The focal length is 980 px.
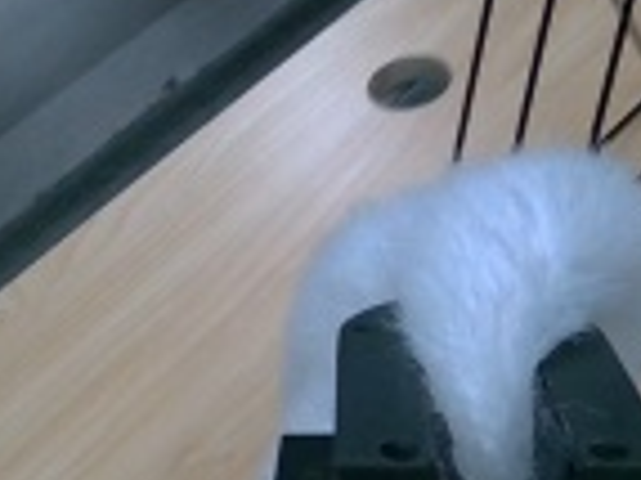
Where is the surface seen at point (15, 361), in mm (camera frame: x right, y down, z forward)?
(-153, 62, 496)

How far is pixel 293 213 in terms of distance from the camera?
20.45 inches

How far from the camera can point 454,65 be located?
0.573 meters

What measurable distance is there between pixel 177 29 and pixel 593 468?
5.860 ft

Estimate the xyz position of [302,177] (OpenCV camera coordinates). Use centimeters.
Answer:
(-0.9, -3.3, 53.8)

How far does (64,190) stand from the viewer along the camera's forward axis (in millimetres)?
1557

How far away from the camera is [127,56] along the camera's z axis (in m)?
1.774

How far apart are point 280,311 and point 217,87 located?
1221 mm

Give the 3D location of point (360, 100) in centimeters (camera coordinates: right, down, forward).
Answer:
(2.4, -7.9, 57.1)

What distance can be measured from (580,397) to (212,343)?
0.392 metres

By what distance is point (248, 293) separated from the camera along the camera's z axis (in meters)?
0.488

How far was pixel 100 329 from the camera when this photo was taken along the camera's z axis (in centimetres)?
49.6

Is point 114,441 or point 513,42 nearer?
point 114,441

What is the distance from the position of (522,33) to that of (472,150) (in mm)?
100

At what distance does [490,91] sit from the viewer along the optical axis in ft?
1.799

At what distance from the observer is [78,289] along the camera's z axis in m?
0.520

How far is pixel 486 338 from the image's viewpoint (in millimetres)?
101

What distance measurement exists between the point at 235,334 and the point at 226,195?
10.0cm

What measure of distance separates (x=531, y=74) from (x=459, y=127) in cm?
5.1
